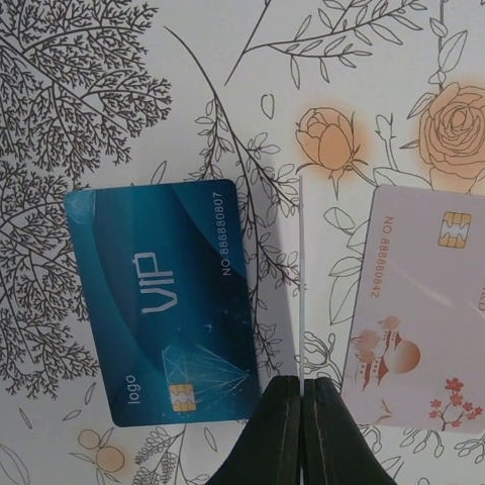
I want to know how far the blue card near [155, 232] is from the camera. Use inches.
5.4 inches

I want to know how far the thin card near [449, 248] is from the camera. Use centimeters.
13.9 centimeters

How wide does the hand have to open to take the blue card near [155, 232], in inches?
2.1 inches

